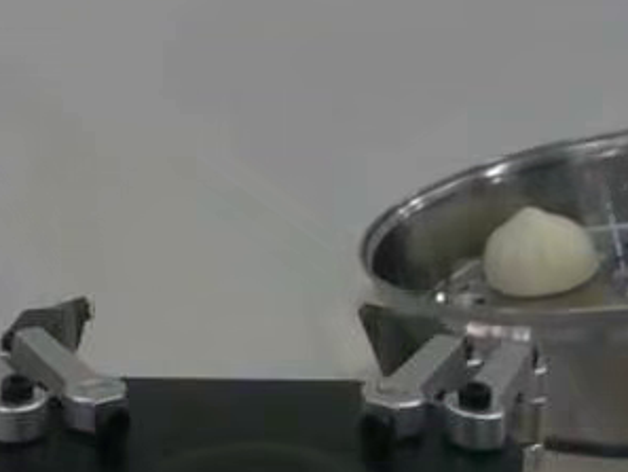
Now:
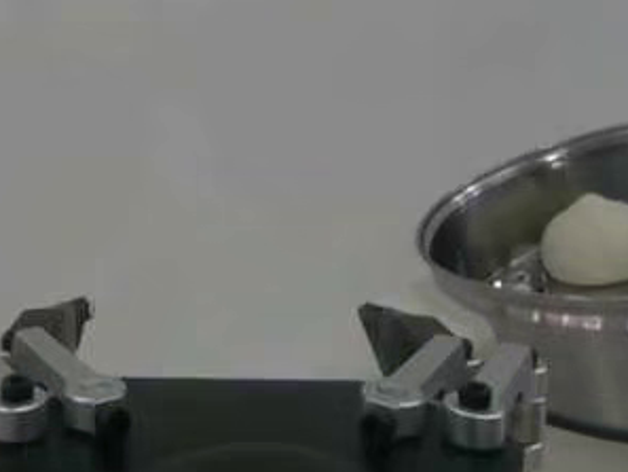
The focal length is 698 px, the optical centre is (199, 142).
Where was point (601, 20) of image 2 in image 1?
[548, 39]
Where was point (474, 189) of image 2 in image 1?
[418, 202]
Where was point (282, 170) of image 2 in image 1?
[239, 178]
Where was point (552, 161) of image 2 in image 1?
[493, 177]
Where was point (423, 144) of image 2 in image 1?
[377, 156]
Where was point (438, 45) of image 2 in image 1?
[393, 60]
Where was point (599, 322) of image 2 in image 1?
[522, 333]
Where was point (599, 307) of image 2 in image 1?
[522, 319]
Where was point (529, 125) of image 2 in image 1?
[479, 140]
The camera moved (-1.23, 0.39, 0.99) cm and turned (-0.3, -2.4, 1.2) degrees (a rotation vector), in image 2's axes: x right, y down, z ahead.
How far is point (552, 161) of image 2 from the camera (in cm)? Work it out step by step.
In image 1: (493, 177)
Lens distortion: small
Corrected for the turn = (493, 177) rotated by (0.3, 2.4, -1.2) degrees = (529, 167)
Shift in x = 529 - 552 = -23 px
Pixels from centre = 529 - 199 = 330 px
Depth = (focal length × move right - pixels from centre × move ahead) / shift = (698 × (-1.23) - 330 × 0.99) / (-23) = (-858.54 - 326.7) / (-23) = -1185.24 / (-23) = 51.5 cm
